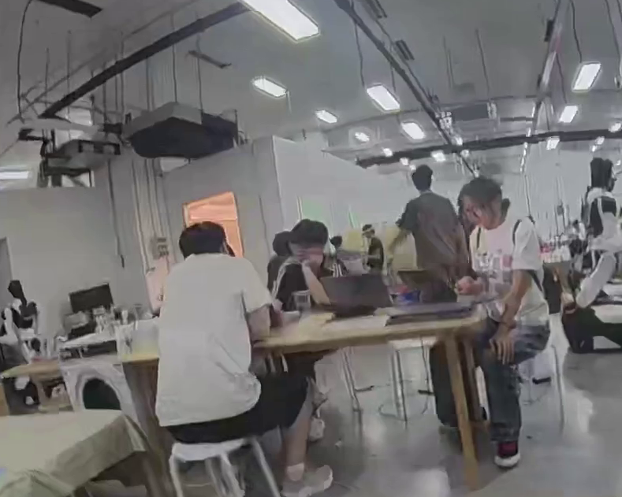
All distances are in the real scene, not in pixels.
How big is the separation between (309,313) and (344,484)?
2.795ft

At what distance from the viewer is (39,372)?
261.8cm

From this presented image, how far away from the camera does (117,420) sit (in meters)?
1.69

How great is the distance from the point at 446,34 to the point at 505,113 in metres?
1.89

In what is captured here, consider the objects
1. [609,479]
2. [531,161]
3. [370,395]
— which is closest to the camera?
[609,479]

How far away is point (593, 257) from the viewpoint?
310.1 centimetres

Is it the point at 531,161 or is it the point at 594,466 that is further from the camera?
the point at 531,161

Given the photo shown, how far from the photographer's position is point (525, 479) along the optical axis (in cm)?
151.7

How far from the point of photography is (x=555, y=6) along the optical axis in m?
5.79

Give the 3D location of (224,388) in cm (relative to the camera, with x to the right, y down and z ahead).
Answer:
(-31.7, 47.5, 151.8)

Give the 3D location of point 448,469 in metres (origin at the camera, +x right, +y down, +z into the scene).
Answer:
(0.600, 0.983, 1.757)

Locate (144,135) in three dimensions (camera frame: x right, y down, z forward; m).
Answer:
(-2.465, -1.741, 6.416)

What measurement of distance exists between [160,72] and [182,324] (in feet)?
21.79

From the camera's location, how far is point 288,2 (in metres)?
3.85

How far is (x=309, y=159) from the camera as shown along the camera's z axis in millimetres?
7775

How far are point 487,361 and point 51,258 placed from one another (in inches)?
264.04

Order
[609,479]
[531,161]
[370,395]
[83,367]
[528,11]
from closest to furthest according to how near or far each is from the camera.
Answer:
[609,479]
[83,367]
[370,395]
[528,11]
[531,161]

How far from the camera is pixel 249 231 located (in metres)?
7.30

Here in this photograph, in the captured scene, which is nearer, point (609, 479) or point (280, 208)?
point (609, 479)

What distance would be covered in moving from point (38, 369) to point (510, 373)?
290.3 cm

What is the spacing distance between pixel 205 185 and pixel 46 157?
269.2 centimetres

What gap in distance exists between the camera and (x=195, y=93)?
7.24 m

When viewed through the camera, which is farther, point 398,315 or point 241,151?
point 241,151
